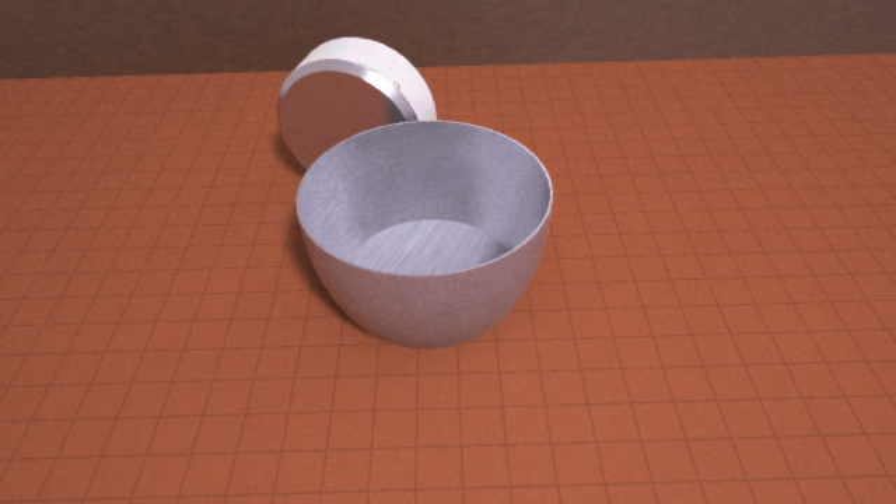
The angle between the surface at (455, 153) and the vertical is 5 deg.
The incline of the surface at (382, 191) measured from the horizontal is 75 deg.
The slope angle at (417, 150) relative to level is 85 deg.
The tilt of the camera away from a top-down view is 48 deg.
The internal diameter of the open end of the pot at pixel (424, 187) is 11.1 centimeters.
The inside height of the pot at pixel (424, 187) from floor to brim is 5.5 centimeters.
